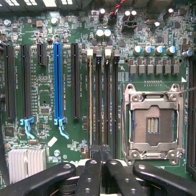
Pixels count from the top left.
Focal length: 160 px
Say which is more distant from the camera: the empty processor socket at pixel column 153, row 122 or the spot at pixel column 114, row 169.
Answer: the empty processor socket at pixel column 153, row 122
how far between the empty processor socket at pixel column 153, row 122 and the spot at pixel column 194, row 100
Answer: 0.058 m
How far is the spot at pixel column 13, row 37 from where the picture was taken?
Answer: 0.194 m
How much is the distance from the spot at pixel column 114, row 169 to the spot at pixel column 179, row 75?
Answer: 0.156 m
